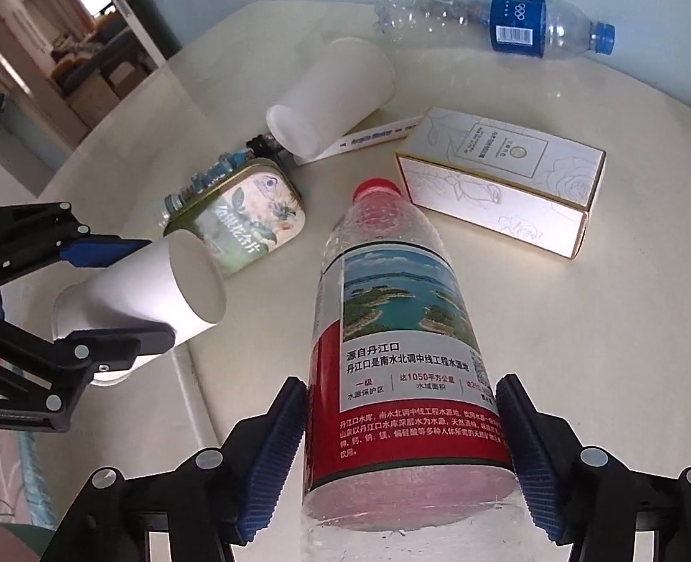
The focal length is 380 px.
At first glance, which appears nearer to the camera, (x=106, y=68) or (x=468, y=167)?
(x=468, y=167)

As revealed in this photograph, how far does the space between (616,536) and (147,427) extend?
28.2cm

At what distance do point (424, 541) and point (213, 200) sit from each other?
21.6 centimetres

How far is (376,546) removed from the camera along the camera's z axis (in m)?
0.064

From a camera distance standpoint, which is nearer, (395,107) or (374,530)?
(374,530)

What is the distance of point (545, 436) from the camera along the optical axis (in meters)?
0.075

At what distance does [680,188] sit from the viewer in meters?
0.179

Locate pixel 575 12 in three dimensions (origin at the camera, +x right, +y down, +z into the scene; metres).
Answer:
(0.188, -0.239, 0.225)

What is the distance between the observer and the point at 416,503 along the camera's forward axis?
6.9 cm

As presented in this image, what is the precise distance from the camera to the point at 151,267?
164mm

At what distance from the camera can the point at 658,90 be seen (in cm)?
22.7

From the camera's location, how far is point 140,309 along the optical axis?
162 mm

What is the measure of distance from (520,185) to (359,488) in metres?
0.154

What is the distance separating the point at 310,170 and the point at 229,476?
25.6 cm

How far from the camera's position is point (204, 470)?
7.2 centimetres

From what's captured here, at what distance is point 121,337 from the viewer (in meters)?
0.148

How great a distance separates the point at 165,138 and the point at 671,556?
55.2 cm

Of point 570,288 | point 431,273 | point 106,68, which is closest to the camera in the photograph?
point 431,273

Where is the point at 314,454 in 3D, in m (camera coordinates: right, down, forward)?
(-0.009, 0.044, 0.090)

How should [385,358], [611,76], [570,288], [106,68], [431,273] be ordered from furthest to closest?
[106,68]
[611,76]
[570,288]
[431,273]
[385,358]

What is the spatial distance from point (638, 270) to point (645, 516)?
0.555 ft

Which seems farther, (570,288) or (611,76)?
(611,76)

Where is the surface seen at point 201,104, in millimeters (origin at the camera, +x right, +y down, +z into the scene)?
(-196, -229, 443)
